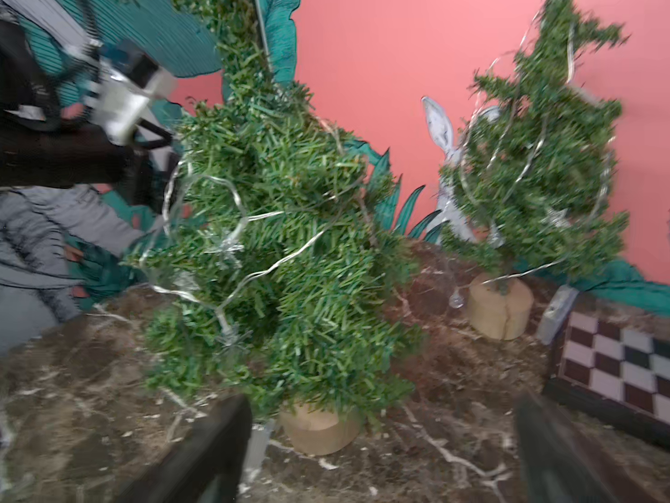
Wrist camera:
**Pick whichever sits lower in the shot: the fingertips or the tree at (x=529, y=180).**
the fingertips

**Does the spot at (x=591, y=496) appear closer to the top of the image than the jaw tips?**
no

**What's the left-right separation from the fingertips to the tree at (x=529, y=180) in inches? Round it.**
right by 7 inches

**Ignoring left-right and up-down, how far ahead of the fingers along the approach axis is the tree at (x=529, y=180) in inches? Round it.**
11 inches

